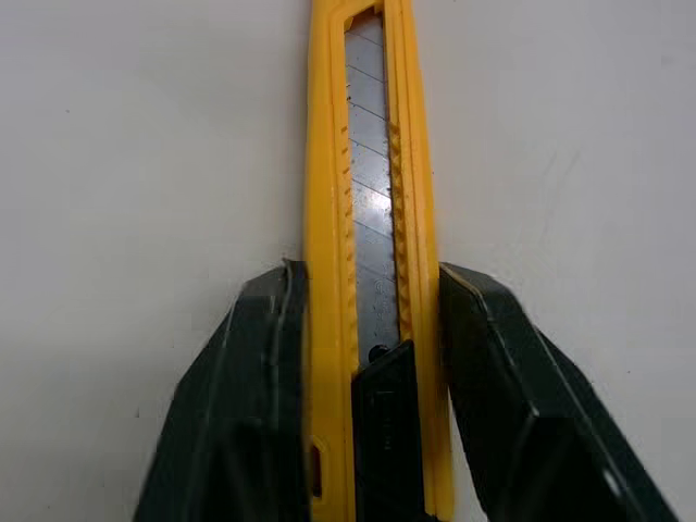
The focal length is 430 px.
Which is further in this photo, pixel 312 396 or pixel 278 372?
pixel 312 396

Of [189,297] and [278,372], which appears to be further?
[189,297]

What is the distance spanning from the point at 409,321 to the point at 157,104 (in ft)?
0.269

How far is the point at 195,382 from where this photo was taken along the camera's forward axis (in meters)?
0.062

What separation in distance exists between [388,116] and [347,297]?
4.5 centimetres

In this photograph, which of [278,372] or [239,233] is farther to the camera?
[239,233]

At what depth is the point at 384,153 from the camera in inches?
4.02

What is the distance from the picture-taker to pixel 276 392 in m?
0.059

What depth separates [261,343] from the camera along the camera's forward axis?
6.4 cm

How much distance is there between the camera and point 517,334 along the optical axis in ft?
0.215

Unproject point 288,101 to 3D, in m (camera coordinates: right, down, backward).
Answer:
(-0.015, -0.038, -0.103)

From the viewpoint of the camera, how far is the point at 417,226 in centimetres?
9.4

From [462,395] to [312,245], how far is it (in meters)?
0.043

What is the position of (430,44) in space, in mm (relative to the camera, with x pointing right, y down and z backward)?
(20, -54, -106)

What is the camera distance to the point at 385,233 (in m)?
0.099

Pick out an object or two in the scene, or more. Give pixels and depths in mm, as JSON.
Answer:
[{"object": "yellow utility knife", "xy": [370, 162], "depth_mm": 102}]

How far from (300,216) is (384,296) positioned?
2.6 cm

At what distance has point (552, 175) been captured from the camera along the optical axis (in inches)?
4.09
